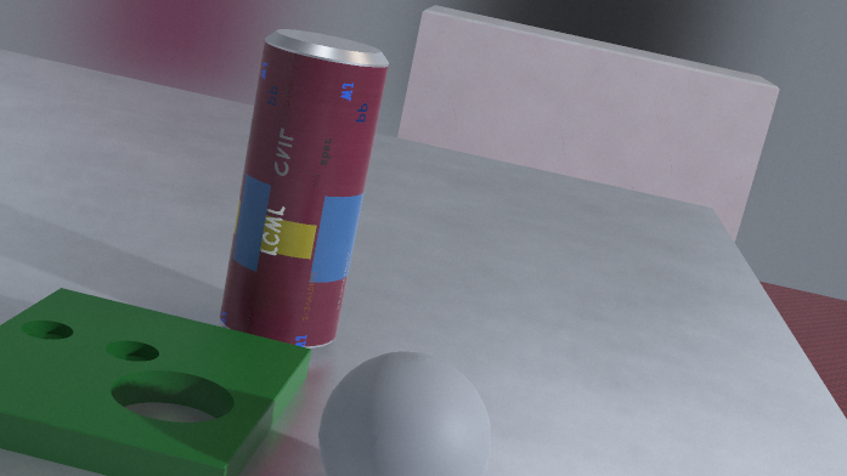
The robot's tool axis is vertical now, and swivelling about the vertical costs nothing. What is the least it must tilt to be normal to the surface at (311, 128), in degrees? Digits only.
90
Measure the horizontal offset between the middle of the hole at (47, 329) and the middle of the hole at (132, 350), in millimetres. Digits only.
34
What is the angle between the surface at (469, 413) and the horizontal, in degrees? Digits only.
50
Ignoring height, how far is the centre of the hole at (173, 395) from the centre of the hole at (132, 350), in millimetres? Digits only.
40
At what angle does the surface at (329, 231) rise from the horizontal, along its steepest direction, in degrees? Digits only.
90
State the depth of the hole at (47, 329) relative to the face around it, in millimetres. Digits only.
5
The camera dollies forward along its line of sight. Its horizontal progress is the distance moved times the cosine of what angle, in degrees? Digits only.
14
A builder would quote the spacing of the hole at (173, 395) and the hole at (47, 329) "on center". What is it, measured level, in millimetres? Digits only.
68
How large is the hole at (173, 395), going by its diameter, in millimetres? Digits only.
43
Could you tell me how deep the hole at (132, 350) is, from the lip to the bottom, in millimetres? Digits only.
6
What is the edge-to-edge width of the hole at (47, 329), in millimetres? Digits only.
19
